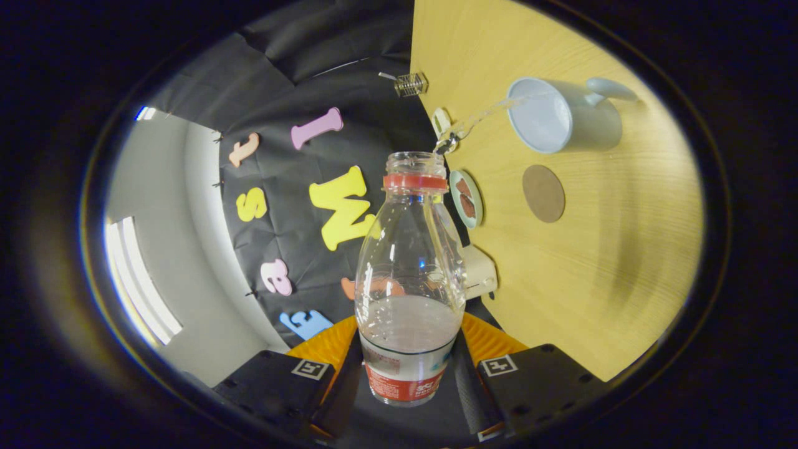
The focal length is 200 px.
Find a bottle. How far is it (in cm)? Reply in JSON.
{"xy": [411, 270], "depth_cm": 8.7}
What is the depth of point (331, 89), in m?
0.76
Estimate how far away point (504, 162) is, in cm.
32.4
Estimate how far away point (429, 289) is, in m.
0.09
